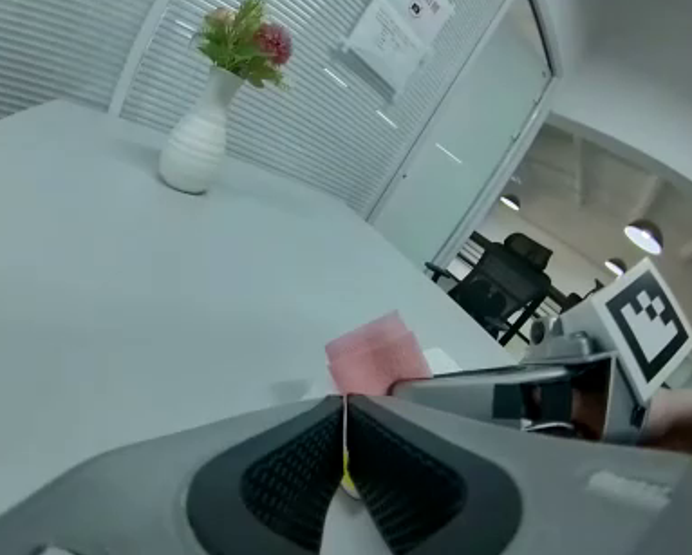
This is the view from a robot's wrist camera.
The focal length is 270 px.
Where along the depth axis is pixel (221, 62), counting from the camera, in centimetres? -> 31.0 centimetres.
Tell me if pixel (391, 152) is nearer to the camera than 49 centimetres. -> No.
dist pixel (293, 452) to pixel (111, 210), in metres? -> 0.342 metres.
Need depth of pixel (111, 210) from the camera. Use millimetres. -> 256 millimetres.
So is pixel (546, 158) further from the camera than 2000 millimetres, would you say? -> Yes.
